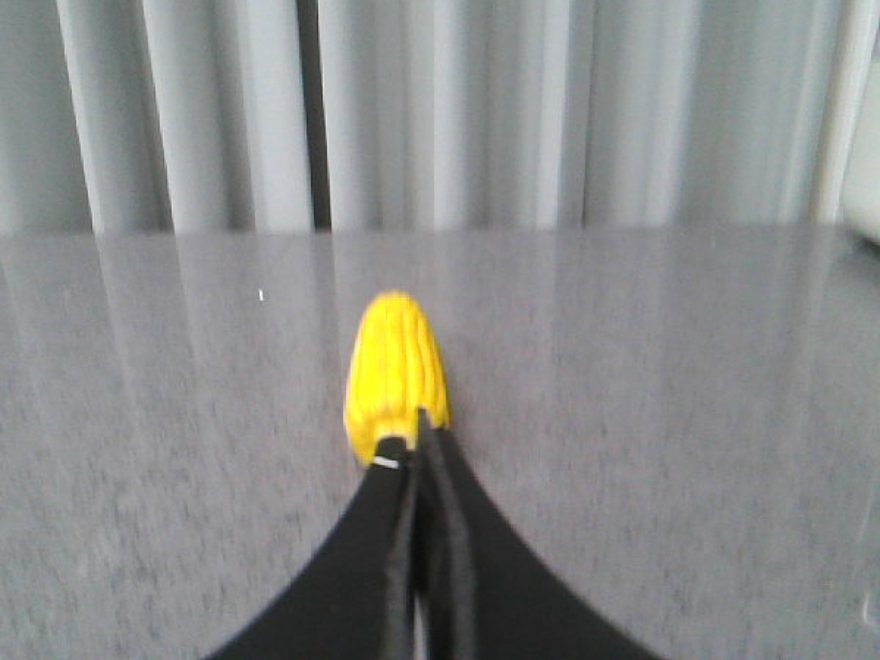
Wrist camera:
How far forward until the jaws are level with the corn at 398,368? About 0.219 m
How far sideways must you move the gripper to be aligned with the corn at 398,368? 0.009 m to the left
